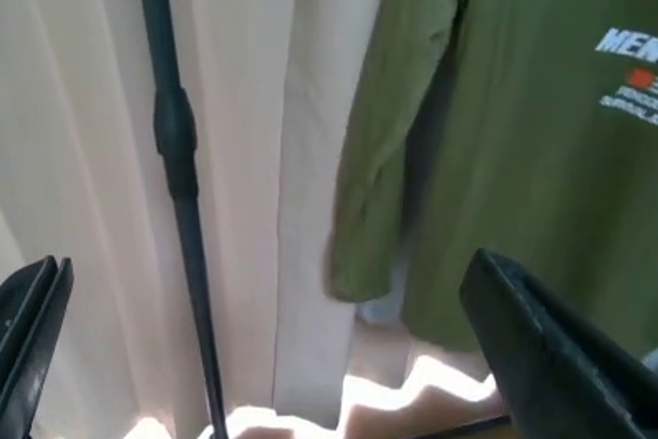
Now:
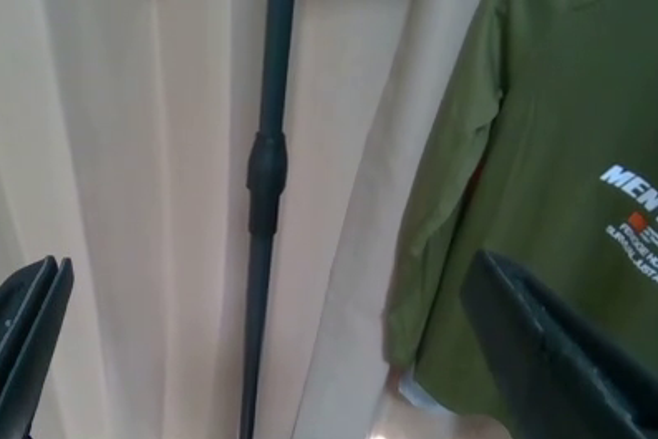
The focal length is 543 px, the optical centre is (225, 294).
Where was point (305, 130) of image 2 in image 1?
[209, 76]
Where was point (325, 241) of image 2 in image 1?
[254, 186]
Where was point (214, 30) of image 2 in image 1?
out of view
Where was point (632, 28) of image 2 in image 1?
out of view
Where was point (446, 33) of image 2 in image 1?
out of view
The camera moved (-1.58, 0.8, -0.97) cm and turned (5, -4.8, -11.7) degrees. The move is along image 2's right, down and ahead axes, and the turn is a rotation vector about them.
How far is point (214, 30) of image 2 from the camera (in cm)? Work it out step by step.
Same point in image 1: out of view, so can't triangulate
Depth: about 55.7 cm
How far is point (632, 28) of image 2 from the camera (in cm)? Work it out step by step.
Same point in image 1: out of view, so can't triangulate
Depth: about 48.8 cm
